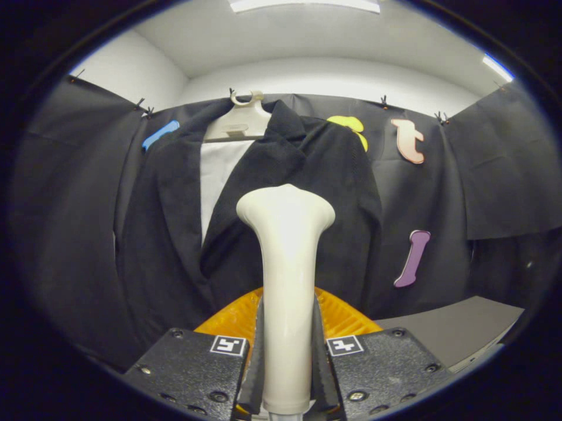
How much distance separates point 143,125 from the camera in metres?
0.834

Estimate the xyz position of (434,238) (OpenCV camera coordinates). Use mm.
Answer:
(686, 136, 653)

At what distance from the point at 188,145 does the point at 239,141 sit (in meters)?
0.079

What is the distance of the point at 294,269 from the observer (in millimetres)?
119

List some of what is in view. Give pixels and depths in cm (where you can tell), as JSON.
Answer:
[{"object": "pale hanger", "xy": [240, 120]}, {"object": "black jacket", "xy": [321, 193]}, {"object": "white panel", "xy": [219, 175], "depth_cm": 24.2}, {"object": "grey tabletop", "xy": [450, 333]}, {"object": "cream garment steamer", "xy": [286, 281], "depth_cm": 11.4}]

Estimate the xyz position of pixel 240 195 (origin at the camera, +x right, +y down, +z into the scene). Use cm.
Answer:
(-4.5, -2.0, 21.3)

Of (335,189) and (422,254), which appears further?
(422,254)

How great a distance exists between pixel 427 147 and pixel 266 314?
1002mm

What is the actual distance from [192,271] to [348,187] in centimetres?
22.0

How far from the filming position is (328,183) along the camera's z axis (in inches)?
8.96

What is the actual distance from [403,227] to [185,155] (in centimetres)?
76.1

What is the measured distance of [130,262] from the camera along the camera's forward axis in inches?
8.68

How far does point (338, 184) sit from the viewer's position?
228 millimetres

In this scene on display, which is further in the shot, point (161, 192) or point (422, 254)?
point (422, 254)

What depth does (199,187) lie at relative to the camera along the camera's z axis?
0.783 ft

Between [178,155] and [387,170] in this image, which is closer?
[178,155]

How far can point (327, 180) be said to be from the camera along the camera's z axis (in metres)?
0.229

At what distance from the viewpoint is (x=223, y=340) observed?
0.207ft
